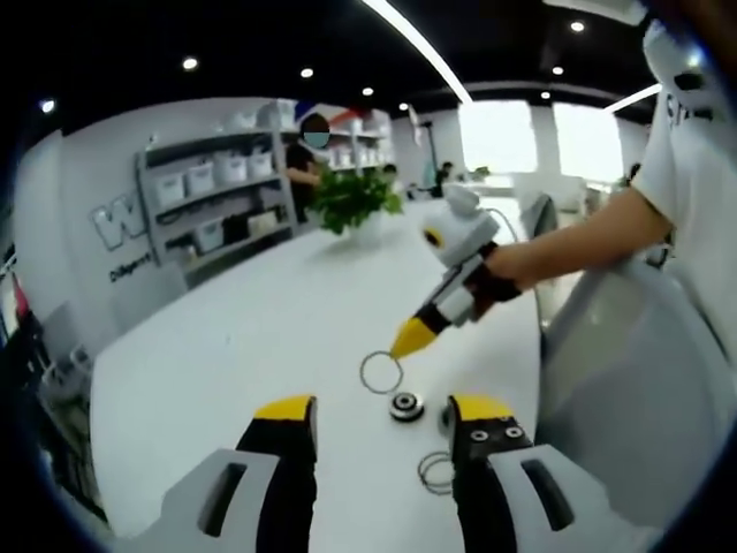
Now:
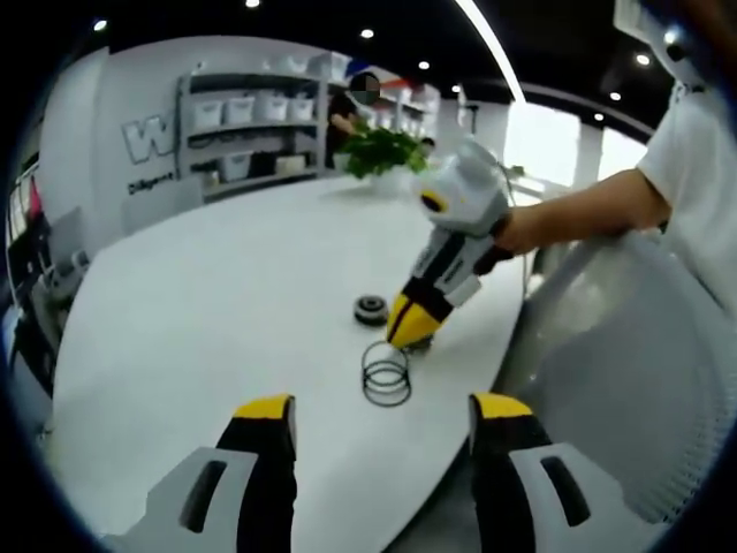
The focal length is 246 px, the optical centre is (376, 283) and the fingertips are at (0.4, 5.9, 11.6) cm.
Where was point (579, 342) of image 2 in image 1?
[600, 378]
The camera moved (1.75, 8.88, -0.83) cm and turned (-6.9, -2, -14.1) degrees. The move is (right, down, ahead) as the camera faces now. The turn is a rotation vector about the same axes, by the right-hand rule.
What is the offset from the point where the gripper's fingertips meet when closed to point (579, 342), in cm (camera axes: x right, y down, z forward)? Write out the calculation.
Match in image 1: (600, 378)
Lens distortion: too large to triangulate
Depth by eye ≈ 19.9 cm
Right of the camera ≈ 22.6 cm
Down from the camera ≈ 6.6 cm
Offset = (right, down, depth) - fingertips = (22.6, 6.6, 19.9) - (0.4, 5.9, 11.6) = (22.2, 0.7, 8.3) cm
Between the fingers? no
